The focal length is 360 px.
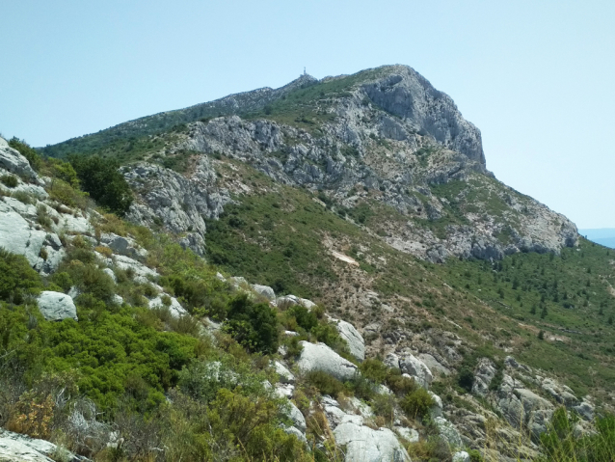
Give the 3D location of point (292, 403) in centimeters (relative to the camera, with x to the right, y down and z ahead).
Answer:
(-41, 478, 987)

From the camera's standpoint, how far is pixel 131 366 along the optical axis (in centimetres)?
814

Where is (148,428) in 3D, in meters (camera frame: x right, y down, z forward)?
(-2.46, 3.06, 5.52)

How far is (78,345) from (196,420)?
12.8 ft

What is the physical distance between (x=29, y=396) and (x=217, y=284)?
1090 cm

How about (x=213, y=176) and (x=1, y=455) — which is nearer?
(x=1, y=455)

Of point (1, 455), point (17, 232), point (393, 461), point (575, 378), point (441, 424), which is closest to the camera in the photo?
point (1, 455)

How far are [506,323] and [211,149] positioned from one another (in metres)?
57.9

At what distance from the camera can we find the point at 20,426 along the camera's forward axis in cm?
461

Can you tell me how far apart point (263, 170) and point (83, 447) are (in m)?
71.2

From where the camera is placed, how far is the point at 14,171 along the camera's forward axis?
13695mm

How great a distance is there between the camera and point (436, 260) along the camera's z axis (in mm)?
75312

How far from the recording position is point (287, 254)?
163ft

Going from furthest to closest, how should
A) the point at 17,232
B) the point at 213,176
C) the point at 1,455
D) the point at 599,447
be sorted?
1. the point at 213,176
2. the point at 17,232
3. the point at 599,447
4. the point at 1,455

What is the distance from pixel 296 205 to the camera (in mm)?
64875

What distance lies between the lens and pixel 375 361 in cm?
1592

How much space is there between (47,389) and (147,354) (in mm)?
3227

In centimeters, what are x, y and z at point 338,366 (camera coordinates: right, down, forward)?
(121, 523, 1380)

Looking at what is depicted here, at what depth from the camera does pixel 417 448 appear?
10.7 metres

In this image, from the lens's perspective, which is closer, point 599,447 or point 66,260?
point 599,447

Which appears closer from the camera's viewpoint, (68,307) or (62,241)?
(68,307)

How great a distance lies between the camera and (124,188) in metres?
26.1

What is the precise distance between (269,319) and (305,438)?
509 centimetres
